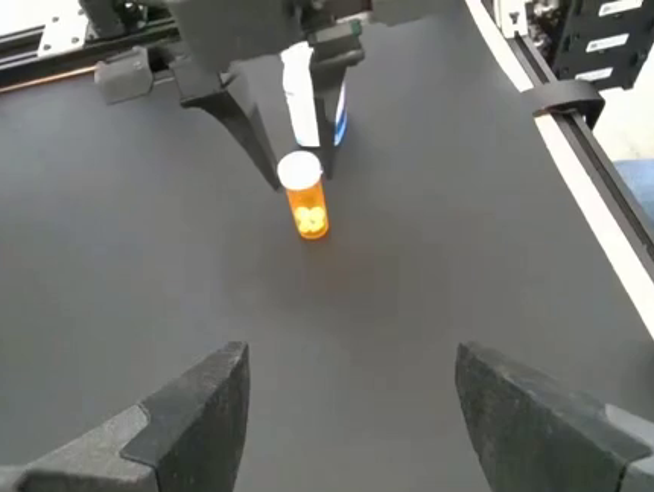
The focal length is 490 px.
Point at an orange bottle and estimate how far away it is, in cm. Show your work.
Location: (298, 168)
Endpoints: (287, 197), (323, 193)
Size in the image = √((323 − 287)² + (197 − 193)²) = 36 px
Actual size ≈ 2.3 cm
Depth = focal length × actual size / size in the image = 490 × 2.3 / 36 = 31.3 cm
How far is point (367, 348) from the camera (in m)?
0.30
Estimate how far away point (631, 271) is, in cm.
29.8
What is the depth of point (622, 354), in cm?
27.6
